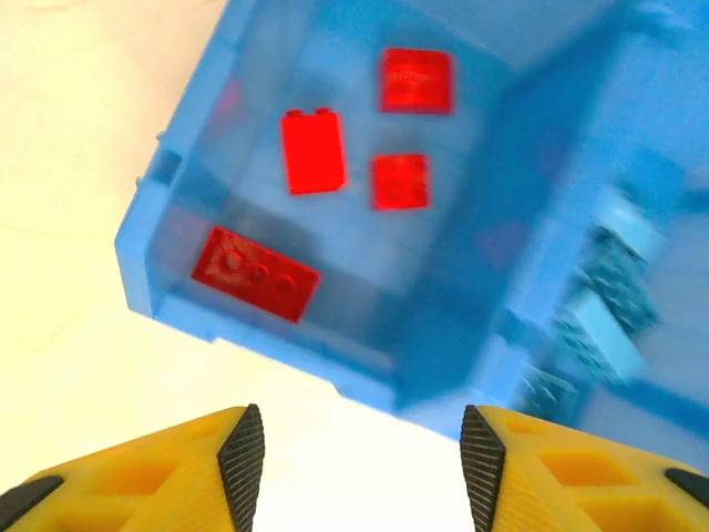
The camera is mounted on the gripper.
<question>Suppose the studded bright red plastic brick at <237, 266> is pushed on its right side, camera view. Does it slide toward the square red plastic brick at <417, 77>?</question>
<answer>No.</answer>
<question>Is it wrong to say that the studded bright red plastic brick at <237, 266> sits right of the square red plastic brick at <417, 77> from the camera's point of view?</question>
<answer>Yes.</answer>
